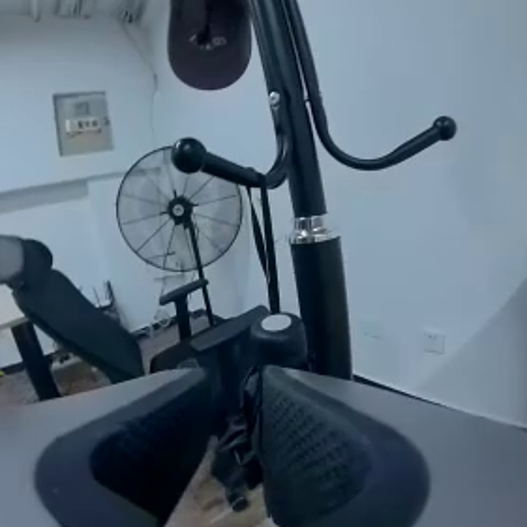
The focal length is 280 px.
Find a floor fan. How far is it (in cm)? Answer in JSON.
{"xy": [177, 220], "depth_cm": 180.2}
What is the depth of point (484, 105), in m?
0.664
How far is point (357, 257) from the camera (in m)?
1.189
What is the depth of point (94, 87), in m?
2.304
